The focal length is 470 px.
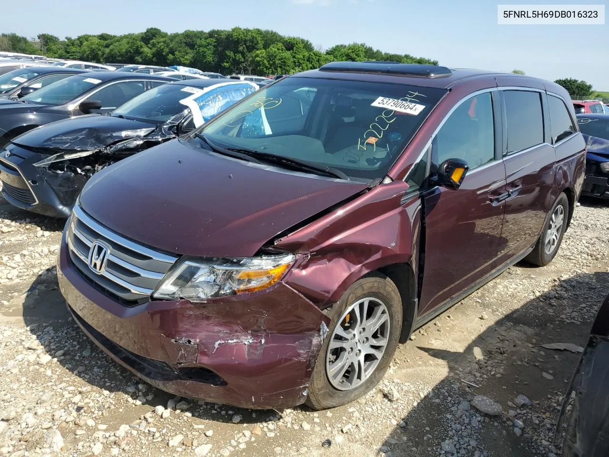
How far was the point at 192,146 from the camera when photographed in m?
3.26

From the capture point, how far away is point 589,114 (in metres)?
9.20

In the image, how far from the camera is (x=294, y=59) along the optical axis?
186 ft

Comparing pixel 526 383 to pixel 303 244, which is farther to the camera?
pixel 526 383

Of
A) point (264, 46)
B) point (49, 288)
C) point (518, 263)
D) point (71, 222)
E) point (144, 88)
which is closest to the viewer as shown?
point (71, 222)

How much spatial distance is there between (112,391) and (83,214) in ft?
3.29

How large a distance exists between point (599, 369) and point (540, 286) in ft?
9.44

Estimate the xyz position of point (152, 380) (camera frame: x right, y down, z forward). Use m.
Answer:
(-0.74, 0.74, 2.29)

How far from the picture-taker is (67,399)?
2.54 metres

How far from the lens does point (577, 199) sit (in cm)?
524

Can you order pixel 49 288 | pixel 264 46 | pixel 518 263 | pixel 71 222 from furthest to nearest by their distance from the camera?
pixel 264 46, pixel 518 263, pixel 49 288, pixel 71 222

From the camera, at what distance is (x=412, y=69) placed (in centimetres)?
339

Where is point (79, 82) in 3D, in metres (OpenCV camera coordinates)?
(-3.61, -2.35, 7.53)

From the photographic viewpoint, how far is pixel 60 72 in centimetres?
991

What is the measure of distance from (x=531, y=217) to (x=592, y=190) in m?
4.92

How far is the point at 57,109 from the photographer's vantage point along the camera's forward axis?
6.89 m

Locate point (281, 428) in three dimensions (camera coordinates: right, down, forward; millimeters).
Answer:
(-122, 1054, 2479)

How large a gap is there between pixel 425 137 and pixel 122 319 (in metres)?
1.96

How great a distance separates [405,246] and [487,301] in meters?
2.00

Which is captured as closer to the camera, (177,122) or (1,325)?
(1,325)

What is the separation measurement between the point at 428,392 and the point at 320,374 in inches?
34.9

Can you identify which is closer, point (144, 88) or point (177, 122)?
point (177, 122)

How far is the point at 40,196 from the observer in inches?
188
